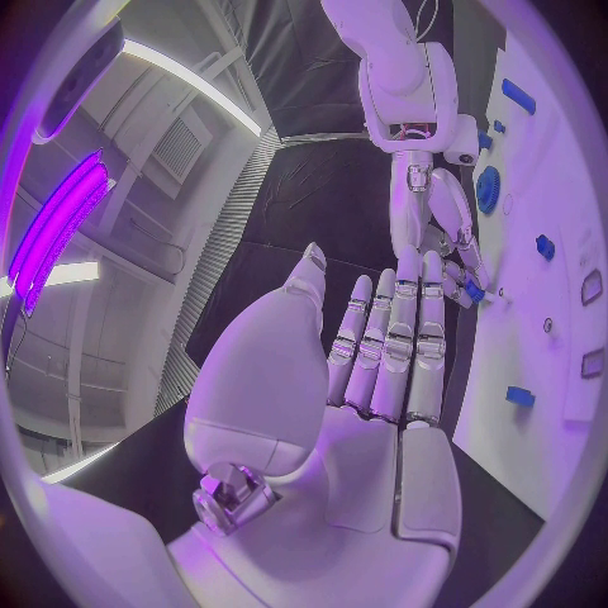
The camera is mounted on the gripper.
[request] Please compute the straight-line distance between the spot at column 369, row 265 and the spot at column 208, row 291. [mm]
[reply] 1070 mm.
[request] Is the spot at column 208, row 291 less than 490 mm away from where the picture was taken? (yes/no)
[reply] No.
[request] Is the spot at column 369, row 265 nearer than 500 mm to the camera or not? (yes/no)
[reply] No.
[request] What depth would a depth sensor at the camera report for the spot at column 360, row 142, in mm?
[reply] 879 mm.
